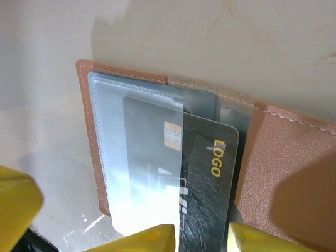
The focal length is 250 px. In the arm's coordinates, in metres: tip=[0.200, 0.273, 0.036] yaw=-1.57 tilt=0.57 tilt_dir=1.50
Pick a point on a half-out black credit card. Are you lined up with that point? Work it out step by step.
Half-out black credit card: at (202, 205)
Where the gripper would land: (220, 214)
Gap right in the picture ≈ -0.010 m
Gap up in the picture ≈ 0.001 m
Picture right, in the arm's axes = (cos(yaw), sin(yaw)) = (cos(-1.57), sin(-1.57)) = (0.001, -1.000)
Picture up, in the arm's axes = (-sin(yaw), cos(yaw)) = (1.000, 0.001)
Move = gap right * picture right + gap up * picture up = -0.010 * (0.001, -1.000) + 0.001 * (1.000, 0.001) = (0.001, 0.010) m
Goal = tip + move = (0.200, 0.273) + (0.001, 0.010) = (0.201, 0.283) m
Distance to move = sqrt(0.001^2 + 0.010^2) = 0.010 m
Lined up (within 0.02 m)? 0.010 < 0.02, so yes
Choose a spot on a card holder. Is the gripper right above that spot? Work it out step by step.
Card holder: at (312, 185)
Where the gripper would land: (220, 214)
Gap right in the picture ≈ 0.032 m
Gap up in the picture ≈ 0.026 m
Picture right, in the arm's axes = (cos(yaw), sin(yaw)) = (cos(-1.57), sin(-1.57)) = (0.001, -1.000)
Picture up, in the arm's axes = (-sin(yaw), cos(yaw)) = (1.000, 0.001)
Move = gap right * picture right + gap up * picture up = 0.032 * (0.001, -1.000) + 0.026 * (1.000, 0.001) = (0.026, -0.032) m
Goal = tip + move = (0.200, 0.273) + (0.026, -0.032) = (0.226, 0.241) m
Distance to move = sqrt(0.026^2 + (-0.032)^2) = 0.041 m
Lined up (within 0.02 m)? 0.041 >= 0.02, so no
